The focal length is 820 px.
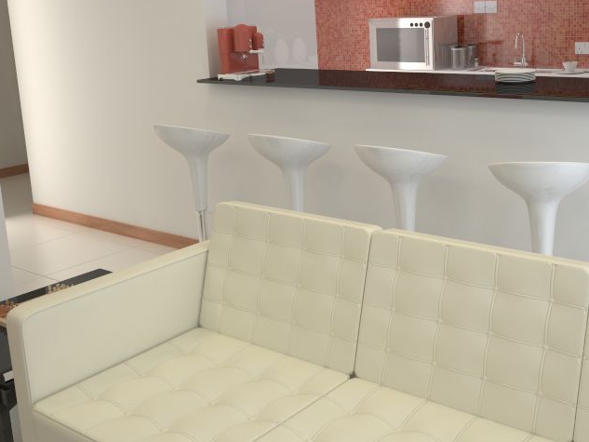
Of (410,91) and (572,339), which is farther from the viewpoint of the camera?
(410,91)

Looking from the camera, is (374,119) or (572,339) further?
(374,119)

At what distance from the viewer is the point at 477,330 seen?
8.22 feet

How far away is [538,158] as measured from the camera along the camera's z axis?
12.5ft

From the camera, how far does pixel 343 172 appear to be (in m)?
4.68

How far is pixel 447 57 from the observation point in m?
7.31

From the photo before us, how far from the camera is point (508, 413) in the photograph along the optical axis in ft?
7.94

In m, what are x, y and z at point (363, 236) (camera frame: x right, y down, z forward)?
(0.23, 0.05, 2.80)

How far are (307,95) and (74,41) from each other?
2.31 metres

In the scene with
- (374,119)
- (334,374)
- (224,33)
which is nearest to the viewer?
(334,374)

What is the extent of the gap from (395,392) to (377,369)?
104 mm

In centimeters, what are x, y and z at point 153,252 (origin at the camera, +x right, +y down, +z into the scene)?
(-97, 21, 585)

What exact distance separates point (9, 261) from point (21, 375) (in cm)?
239

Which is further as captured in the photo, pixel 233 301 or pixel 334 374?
pixel 233 301

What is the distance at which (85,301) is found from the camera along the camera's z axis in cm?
294

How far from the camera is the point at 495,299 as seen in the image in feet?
8.10

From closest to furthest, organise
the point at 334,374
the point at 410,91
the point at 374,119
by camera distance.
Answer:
the point at 334,374 < the point at 410,91 < the point at 374,119

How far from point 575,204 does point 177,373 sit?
77.9 inches

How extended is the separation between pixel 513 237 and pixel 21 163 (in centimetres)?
622

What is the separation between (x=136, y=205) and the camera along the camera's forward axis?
20.1ft

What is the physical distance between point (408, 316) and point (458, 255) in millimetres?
272

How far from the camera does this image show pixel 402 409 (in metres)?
2.57

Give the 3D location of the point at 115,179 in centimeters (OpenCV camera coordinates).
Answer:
(-131, -32, 623)
